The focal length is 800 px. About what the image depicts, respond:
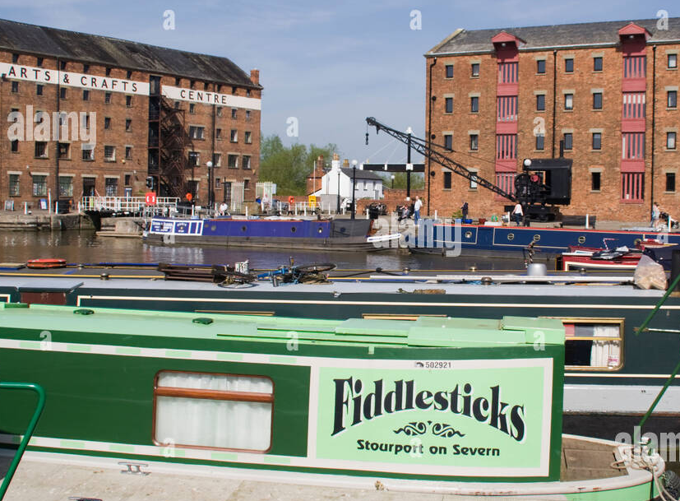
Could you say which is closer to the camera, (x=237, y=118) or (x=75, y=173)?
(x=75, y=173)

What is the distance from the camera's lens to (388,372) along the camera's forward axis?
24.6ft

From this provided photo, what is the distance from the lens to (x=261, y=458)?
7.71 metres

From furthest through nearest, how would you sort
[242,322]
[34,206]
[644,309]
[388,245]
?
[34,206] > [388,245] > [644,309] > [242,322]

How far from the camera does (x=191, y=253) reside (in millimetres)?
44466

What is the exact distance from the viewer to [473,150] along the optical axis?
5139cm

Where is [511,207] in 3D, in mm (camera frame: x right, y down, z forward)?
(10369, -2601, 47626)

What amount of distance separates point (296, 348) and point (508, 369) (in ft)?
6.67

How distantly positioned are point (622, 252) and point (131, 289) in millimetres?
12612

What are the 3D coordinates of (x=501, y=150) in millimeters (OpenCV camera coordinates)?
(10387, -6387, 50496)

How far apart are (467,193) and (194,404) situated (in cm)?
4494

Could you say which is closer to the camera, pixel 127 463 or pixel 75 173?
pixel 127 463

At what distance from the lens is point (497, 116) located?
5052 centimetres

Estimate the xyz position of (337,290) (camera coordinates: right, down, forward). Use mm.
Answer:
(-29, 597, 11812)

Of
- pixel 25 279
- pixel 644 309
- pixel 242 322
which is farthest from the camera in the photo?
pixel 25 279

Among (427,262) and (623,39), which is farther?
(623,39)

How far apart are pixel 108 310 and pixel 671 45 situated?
4459 cm

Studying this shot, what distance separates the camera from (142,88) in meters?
68.2

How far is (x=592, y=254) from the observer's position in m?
19.8

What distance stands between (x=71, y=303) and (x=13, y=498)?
5013mm

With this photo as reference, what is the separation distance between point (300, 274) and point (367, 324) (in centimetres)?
446

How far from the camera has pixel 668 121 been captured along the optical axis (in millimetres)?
45913

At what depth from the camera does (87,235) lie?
56.2 metres
